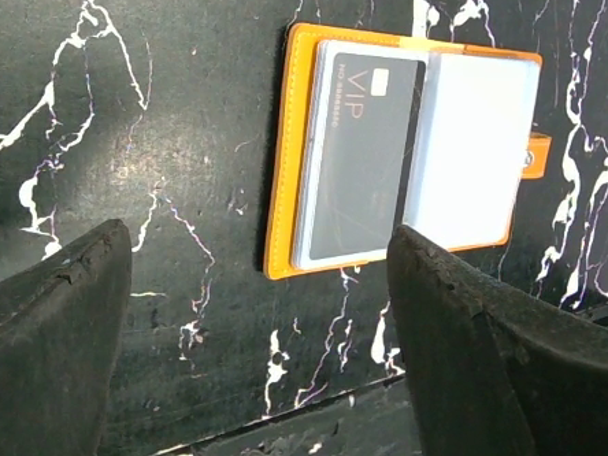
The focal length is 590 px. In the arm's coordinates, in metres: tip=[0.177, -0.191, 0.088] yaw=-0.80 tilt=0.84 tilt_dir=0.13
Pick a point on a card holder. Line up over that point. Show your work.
Card holder: at (307, 33)
Where the gripper would land: (141, 174)
Error right in the image ≈ 0.065 m
Error up in the image ≈ 0.048 m
Image right, in the arm's axes = (cos(yaw), sin(yaw)) = (cos(-0.80), sin(-0.80)) = (0.697, -0.717)
Image up, in the arm's axes = (-sin(yaw), cos(yaw)) = (0.717, 0.697)
Move = error right · image right + error up · image up = 0.065 · (0.697, -0.717) + 0.048 · (0.717, 0.697) = (0.080, -0.013) m
Goal = tip + move = (0.177, -0.191) + (0.080, -0.013) = (0.257, -0.204) m
Distance to move = √(0.080² + (-0.013)²) = 0.081 m
Lined up already (within 0.02 m)? 0.081 ≥ 0.02, so no
